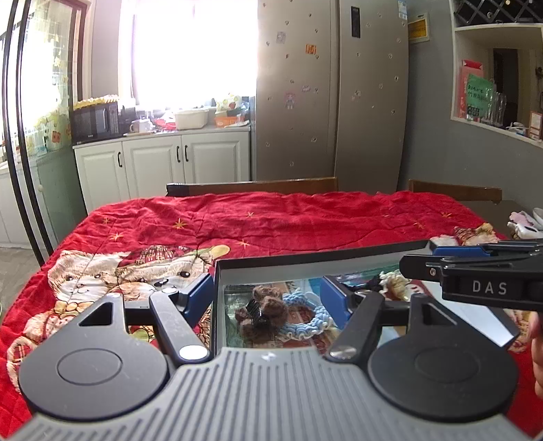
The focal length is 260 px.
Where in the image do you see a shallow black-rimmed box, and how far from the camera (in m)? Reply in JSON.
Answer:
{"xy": [317, 257], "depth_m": 0.323}

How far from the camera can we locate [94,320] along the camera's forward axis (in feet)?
0.240

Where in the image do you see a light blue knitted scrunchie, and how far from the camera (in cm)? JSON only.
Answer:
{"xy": [312, 316], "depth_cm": 25.5}

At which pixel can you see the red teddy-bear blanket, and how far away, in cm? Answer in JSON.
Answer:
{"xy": [272, 218], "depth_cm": 47.3}

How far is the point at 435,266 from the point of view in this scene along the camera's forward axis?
0.151 meters

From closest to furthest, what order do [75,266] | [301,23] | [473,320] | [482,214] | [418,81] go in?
[473,320], [75,266], [482,214], [301,23], [418,81]

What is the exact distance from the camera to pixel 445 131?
3.598 feet

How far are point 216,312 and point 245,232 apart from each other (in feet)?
0.682

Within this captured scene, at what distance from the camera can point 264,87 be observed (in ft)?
3.888

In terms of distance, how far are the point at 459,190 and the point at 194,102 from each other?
6.149 feet

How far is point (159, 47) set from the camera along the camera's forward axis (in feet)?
5.387

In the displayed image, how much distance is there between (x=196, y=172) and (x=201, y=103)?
596 mm

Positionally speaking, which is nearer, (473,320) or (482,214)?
(473,320)

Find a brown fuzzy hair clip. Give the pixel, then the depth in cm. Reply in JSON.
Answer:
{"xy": [264, 310], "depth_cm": 21.9}

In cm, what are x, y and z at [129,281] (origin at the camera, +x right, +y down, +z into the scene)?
(-19.8, 8.6, 31.4)

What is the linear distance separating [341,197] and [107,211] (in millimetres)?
535

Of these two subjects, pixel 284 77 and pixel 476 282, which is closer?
pixel 476 282

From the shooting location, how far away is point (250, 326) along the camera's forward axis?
0.226 m

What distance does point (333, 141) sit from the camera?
4.452 ft

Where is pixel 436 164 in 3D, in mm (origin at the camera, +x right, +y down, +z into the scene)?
(930, -310, 1208)

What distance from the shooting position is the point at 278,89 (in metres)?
1.199
